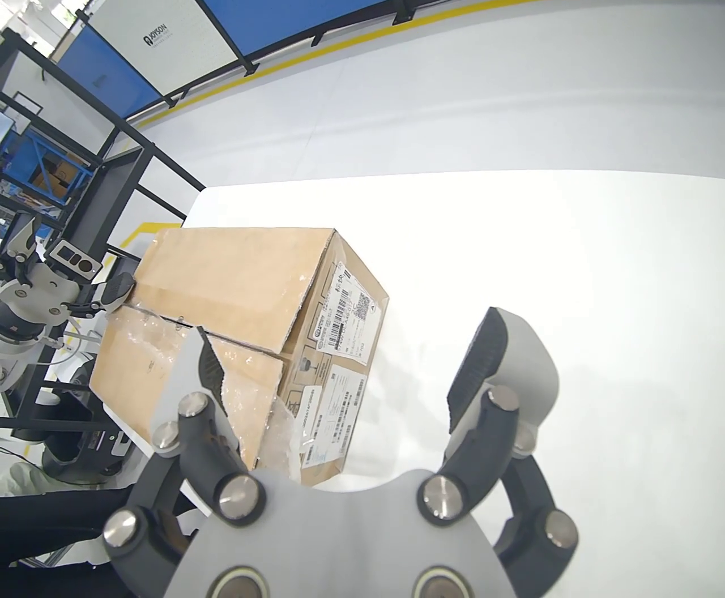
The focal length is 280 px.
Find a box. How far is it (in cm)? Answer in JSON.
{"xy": [288, 302], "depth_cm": 23.3}
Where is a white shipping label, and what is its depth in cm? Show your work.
Location: (348, 323)
Edge pixels: (338, 355), (360, 284)
Size in the image = √((360 − 338)² + (355 − 284)²) = 74 px
Real size ≈ 7.9 cm
Depth = focal length × real size / size in the image = 280 × 7.9 / 74 = 29.9 cm
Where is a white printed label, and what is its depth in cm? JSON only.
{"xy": [338, 410], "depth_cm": 30.1}
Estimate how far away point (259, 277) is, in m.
0.257
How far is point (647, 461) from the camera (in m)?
0.226
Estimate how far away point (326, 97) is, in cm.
165.7
